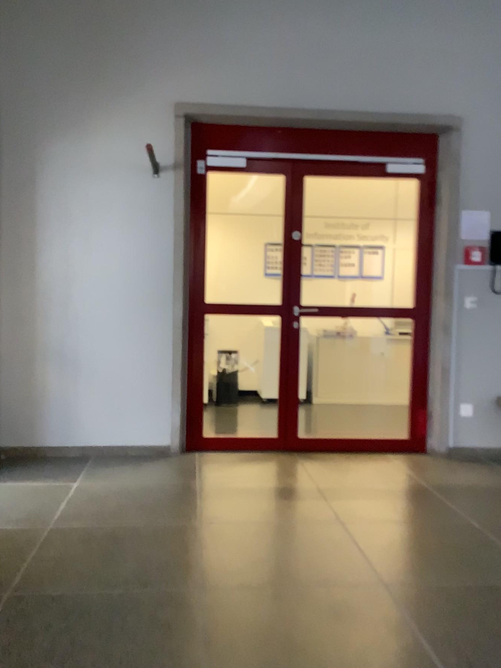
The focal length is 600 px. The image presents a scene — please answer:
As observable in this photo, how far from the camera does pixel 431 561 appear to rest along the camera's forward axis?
2.57 m

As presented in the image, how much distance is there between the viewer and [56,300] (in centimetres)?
418

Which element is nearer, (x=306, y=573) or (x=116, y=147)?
(x=306, y=573)

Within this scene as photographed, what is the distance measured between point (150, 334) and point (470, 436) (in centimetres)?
251

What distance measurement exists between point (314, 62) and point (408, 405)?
2.64 metres

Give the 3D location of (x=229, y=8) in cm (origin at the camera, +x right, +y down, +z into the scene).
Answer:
(-15, -229, 419)

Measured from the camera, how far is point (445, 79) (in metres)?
4.34

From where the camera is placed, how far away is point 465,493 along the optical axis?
11.5 ft

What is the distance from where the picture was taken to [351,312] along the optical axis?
4521 mm

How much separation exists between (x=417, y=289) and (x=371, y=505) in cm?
189

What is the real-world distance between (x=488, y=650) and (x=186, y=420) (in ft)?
8.87

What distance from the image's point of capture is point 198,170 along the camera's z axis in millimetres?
4262

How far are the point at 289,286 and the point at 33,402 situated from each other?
2009mm

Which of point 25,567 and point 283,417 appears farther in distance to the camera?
point 283,417

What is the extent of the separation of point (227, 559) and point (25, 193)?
2866mm

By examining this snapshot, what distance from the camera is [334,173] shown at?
4.40 meters

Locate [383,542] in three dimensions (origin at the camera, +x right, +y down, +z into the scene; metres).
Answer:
(0.61, 0.96, 2.77)

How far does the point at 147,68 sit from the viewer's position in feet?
13.6

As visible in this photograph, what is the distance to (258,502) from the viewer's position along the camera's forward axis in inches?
129

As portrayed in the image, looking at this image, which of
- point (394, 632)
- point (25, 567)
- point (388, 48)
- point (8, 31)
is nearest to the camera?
point (394, 632)

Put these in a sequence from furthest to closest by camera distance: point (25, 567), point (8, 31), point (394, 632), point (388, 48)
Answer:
point (388, 48), point (8, 31), point (25, 567), point (394, 632)

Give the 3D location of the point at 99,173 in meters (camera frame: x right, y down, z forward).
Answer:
(-1.06, -1.12, 4.16)
